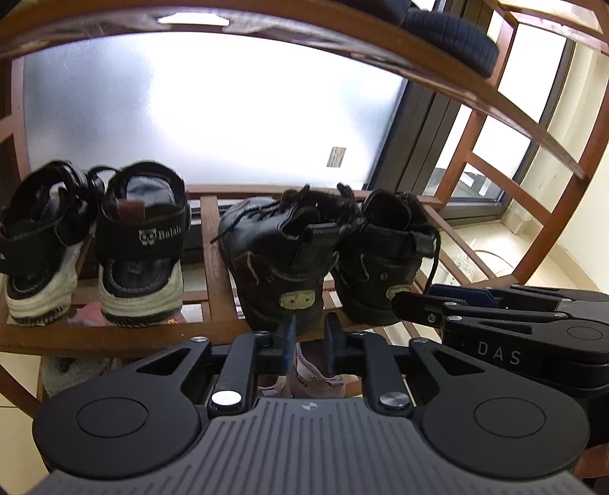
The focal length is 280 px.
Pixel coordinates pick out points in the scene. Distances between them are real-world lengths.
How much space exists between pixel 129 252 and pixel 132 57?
34.9 cm

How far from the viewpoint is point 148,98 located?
1.126 feet

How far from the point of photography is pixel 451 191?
47.9cm

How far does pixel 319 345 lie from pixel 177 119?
40.7 centimetres

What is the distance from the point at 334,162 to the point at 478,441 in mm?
606

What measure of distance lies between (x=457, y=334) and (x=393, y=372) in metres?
0.056

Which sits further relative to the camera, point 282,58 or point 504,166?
point 504,166

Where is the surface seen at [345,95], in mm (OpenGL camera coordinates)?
(64, 304, -502)

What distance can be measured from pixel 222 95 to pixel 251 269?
0.365 meters

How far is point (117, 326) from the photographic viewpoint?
0.533 ft

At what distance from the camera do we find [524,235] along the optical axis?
1277 millimetres

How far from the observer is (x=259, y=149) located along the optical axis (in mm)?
504

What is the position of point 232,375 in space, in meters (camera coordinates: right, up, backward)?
(-0.022, -0.034, -0.072)

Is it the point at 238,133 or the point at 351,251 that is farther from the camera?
the point at 238,133

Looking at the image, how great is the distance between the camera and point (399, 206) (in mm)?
210

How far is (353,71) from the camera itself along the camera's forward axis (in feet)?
1.537

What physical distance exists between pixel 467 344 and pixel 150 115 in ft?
1.593

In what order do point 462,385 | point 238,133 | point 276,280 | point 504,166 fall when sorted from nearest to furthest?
point 462,385
point 276,280
point 238,133
point 504,166

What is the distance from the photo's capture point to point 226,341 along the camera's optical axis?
185 millimetres

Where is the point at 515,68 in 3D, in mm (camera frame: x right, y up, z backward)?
(686, 618, -633)

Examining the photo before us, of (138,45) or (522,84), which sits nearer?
(138,45)

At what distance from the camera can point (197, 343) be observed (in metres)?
0.090

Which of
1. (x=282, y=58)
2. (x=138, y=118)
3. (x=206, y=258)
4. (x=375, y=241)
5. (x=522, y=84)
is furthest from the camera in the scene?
(x=522, y=84)
